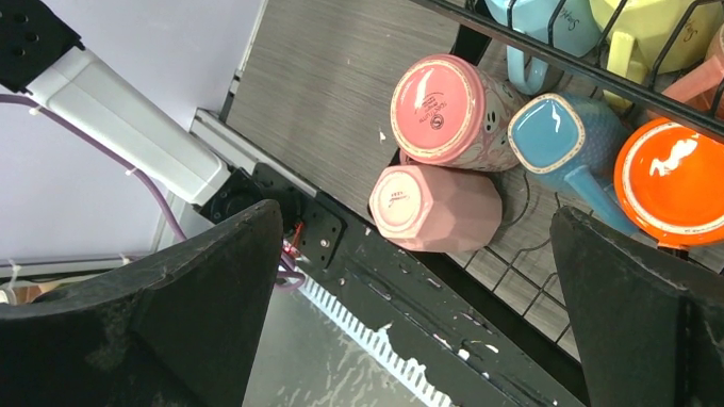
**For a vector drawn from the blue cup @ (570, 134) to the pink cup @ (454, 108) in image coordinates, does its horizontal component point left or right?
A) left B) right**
A) left

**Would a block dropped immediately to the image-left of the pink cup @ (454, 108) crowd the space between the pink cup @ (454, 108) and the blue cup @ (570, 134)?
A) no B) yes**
A) no

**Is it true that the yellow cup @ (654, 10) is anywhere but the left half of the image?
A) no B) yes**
B) yes

